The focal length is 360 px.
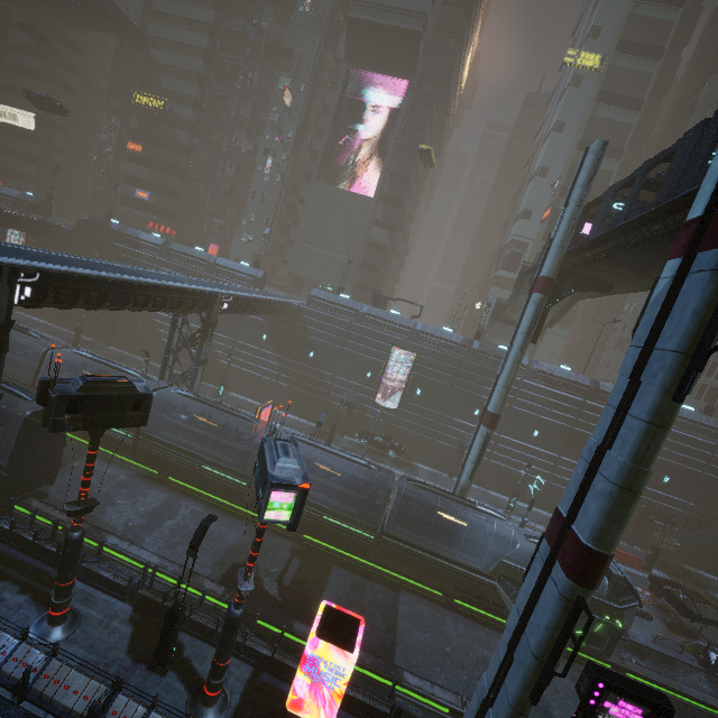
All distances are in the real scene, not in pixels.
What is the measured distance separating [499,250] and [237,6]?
51214mm

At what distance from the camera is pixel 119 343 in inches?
1702

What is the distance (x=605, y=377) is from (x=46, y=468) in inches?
2542

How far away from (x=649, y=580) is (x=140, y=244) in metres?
57.7

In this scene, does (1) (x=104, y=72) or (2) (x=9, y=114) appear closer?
(2) (x=9, y=114)

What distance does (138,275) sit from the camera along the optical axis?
18797mm

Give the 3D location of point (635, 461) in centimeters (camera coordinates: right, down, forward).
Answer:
(693, 257, 900)

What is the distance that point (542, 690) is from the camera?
31.8 ft

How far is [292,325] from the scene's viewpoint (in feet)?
128

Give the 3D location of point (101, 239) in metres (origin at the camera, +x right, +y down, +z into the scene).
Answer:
(-30.05, -13.95, 41.91)

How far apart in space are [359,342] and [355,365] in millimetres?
2466

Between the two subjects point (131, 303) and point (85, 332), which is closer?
point (131, 303)

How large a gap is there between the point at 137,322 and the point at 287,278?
20617 millimetres

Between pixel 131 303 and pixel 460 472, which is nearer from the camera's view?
pixel 131 303

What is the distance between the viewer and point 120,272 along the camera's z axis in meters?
17.9

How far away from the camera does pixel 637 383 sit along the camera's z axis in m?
9.70

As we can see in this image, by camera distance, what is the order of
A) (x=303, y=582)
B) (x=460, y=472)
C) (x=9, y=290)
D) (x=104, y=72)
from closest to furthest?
(x=9, y=290)
(x=303, y=582)
(x=460, y=472)
(x=104, y=72)

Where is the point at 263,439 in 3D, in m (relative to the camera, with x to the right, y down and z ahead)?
(-3.09, 2.58, 11.55)

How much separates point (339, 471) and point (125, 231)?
1566 inches

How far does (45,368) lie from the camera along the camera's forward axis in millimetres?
24391

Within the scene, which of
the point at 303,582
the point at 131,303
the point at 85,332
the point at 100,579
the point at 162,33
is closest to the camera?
the point at 100,579

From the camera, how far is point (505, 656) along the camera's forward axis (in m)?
11.2

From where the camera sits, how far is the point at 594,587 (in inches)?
372
